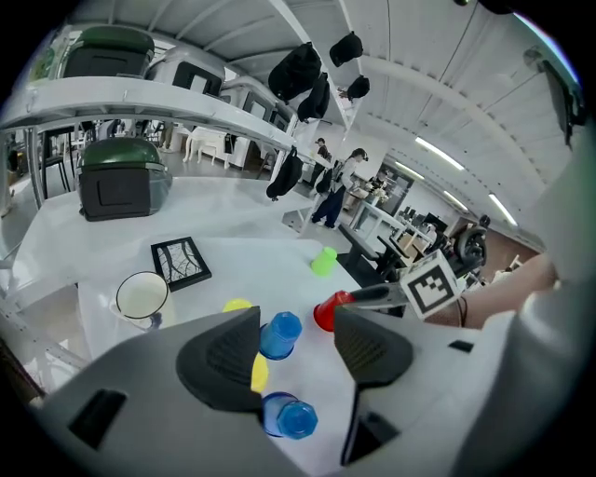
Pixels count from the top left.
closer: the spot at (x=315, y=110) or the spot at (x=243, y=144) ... The spot at (x=315, y=110)
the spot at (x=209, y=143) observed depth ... 109.8 inches
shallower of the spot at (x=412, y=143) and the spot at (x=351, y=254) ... The spot at (x=351, y=254)
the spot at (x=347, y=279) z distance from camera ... 18.2 inches
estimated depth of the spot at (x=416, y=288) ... 5.8 inches
